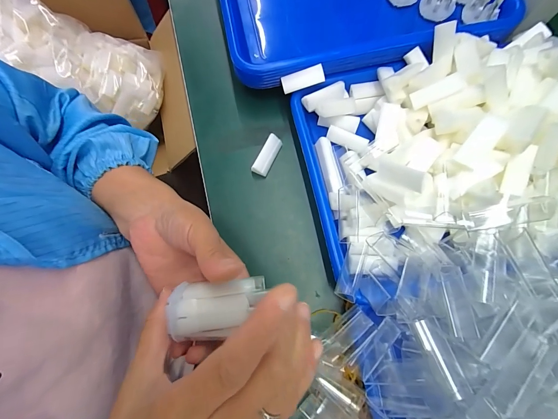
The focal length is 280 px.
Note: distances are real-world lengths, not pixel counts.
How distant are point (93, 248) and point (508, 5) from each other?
488 mm

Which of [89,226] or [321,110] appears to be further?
[321,110]

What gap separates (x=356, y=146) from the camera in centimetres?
30.0

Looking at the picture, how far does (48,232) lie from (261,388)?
0.176m

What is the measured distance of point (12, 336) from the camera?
17.3 centimetres

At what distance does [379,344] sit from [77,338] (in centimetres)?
24.1

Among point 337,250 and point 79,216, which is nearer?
point 79,216

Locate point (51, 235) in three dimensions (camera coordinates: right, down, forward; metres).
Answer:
(-0.158, 0.018, 0.195)

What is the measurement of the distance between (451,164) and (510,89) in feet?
0.332

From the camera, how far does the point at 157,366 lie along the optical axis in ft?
0.546

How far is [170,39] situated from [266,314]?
2.228 feet

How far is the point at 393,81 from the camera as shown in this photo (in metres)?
0.284

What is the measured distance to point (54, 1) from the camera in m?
0.531

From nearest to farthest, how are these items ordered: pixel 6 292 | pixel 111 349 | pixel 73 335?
pixel 6 292 < pixel 73 335 < pixel 111 349

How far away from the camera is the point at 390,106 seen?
0.910 feet

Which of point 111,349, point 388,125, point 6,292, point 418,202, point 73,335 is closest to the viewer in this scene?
point 6,292

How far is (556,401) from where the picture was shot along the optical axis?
7.59 inches

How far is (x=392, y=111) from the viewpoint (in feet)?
0.916

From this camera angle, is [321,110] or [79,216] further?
[321,110]

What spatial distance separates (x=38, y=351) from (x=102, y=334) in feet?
0.138

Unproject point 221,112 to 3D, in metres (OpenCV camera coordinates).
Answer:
(-0.071, -0.120, 0.348)

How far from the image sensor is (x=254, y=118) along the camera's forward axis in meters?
0.345

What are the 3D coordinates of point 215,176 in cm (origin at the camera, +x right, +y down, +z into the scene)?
(-7.1, -3.7, 31.3)
